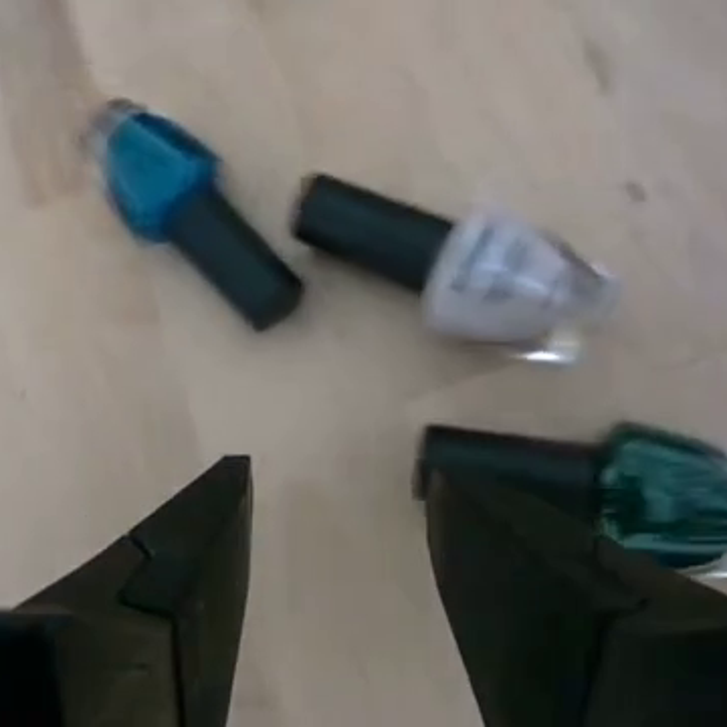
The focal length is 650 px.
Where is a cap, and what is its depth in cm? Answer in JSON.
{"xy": [360, 225], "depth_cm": 13.1}
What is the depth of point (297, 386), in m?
0.145
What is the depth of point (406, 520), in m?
0.137
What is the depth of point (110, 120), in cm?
15.4
